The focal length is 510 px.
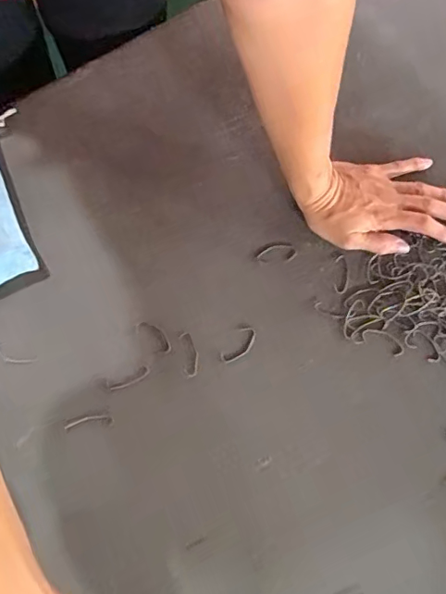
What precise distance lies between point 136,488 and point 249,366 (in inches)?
5.18

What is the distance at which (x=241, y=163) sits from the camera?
1.720ft

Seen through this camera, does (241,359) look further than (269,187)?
No

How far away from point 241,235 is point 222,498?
0.762 ft

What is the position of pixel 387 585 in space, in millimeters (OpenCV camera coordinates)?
(129, 222, 408)

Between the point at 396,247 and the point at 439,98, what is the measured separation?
0.19 meters

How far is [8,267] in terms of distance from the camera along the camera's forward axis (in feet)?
1.55

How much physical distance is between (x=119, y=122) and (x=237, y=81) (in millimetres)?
135

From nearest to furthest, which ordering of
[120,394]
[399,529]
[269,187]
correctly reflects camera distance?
[399,529] → [120,394] → [269,187]

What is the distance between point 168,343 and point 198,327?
3.0cm

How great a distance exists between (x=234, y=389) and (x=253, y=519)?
10.1cm

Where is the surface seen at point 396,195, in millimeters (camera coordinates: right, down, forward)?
(162, -95, 456)

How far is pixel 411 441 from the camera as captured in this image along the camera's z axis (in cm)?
42.9

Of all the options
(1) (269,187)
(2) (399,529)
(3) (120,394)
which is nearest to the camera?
(2) (399,529)

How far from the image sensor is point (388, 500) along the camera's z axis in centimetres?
41.9

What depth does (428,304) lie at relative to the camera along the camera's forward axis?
44.8 cm

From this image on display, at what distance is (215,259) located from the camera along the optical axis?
49.3cm

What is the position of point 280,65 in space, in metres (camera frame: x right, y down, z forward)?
(0.037, -0.148, 0.313)

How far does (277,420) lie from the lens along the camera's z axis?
44.1 cm

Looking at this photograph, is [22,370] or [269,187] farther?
[269,187]

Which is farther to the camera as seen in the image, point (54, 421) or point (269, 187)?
point (269, 187)

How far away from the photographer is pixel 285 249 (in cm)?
48.4

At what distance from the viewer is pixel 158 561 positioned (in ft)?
1.37
